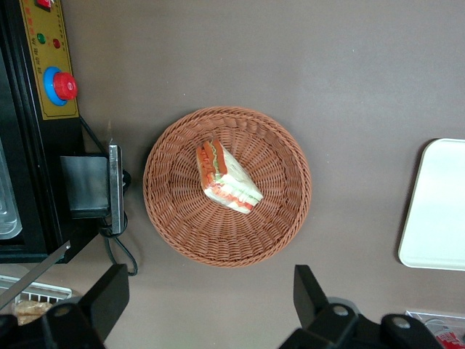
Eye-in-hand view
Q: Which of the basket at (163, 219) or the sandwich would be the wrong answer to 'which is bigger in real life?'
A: the sandwich
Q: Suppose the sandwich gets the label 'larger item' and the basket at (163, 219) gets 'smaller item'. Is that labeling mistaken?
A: yes
